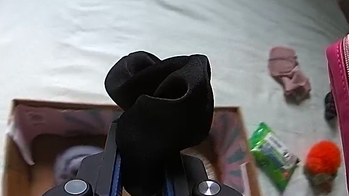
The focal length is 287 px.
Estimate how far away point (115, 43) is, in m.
0.515
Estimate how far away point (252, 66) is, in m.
0.559
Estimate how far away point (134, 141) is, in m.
0.093
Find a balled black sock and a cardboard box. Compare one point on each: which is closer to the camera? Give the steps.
Balled black sock: pixel (160, 104), depth ~ 8.8 cm
Cardboard box: pixel (12, 172), depth ~ 29.3 cm
Compare the depths: 8.8 < 29.3
Closer: balled black sock
